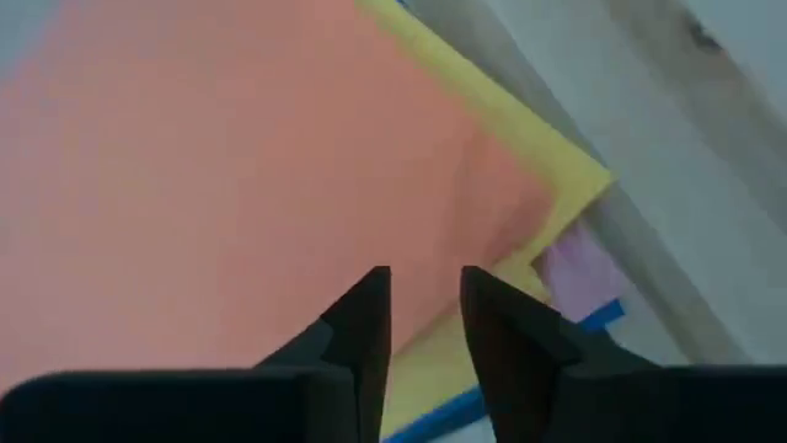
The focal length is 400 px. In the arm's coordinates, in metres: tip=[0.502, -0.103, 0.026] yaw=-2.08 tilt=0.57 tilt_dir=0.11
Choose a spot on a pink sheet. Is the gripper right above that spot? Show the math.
Pink sheet: at (239, 149)
Going straight down, the gripper lands at: (454, 285)
Gap right in the picture ~ -0.089 m
Gap up in the picture ~ 0.055 m
Picture right, in the arm's axes = (cos(yaw), sin(yaw)) = (cos(-2.08), sin(-2.08)) = (-0.487, -0.873)
Picture up, in the arm's axes = (-sin(yaw), cos(yaw)) = (0.873, -0.487)
Move = gap right * picture right + gap up * picture up = -0.089 * (-0.487, -0.873) + 0.055 * (0.873, -0.487) = (0.091, 0.051) m
New position = tip + move = (0.502, -0.103) + (0.091, 0.051) = (0.593, -0.052) m
Length of the move = sqrt(0.091**2 + 0.051**2) = 0.104 m
Lined up (within 0.02 m)? 0.104 >= 0.02, so no
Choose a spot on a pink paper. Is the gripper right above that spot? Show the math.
Pink paper: at (585, 281)
Going straight down, the gripper lands at: (454, 285)
Gap right in the picture ~ 0.041 m
Gap up in the picture ~ 0.002 m
Picture right, in the arm's axes = (cos(yaw), sin(yaw)) = (cos(-2.08), sin(-2.08)) = (-0.487, -0.873)
Picture up, in the arm's axes = (-sin(yaw), cos(yaw)) = (0.873, -0.487)
Move = gap right * picture right + gap up * picture up = 0.041 * (-0.487, -0.873) + 0.002 * (0.873, -0.487) = (-0.018, -0.037) m
New position = tip + move = (0.502, -0.103) + (-0.018, -0.037) = (0.484, -0.140) m
Length of the move = sqrt((-0.018)**2 + (-0.037)**2) = 0.041 m
Lined up (within 0.02 m)? 0.041 >= 0.02, so no
